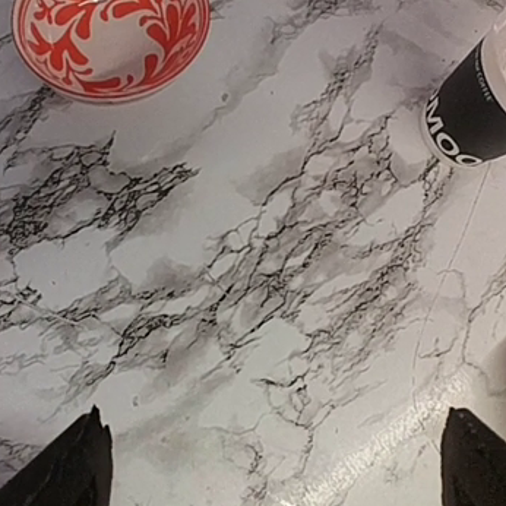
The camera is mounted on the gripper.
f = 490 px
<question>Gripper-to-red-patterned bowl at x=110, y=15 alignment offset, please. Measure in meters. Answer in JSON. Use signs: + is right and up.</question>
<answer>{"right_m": -0.108, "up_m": 0.063}</answer>
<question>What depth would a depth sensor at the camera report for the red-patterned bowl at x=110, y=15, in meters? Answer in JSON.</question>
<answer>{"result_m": 0.303}</answer>
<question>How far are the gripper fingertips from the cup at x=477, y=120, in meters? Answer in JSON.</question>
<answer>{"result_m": 0.264}</answer>
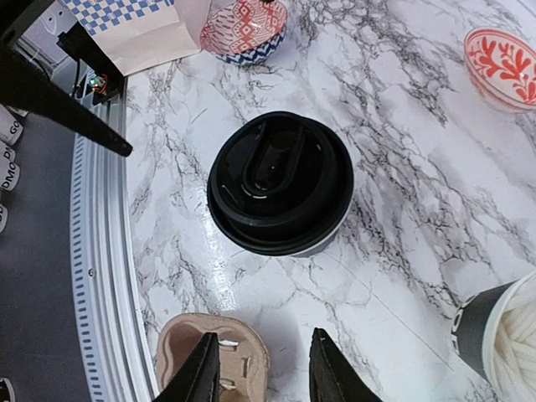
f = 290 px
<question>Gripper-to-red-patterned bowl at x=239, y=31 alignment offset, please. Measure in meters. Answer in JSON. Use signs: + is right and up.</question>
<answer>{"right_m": -0.031, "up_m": 0.144}</answer>
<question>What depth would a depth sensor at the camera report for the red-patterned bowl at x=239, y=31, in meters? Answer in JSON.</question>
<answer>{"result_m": 0.367}</answer>
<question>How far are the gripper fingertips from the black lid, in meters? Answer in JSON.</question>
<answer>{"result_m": 0.092}</answer>
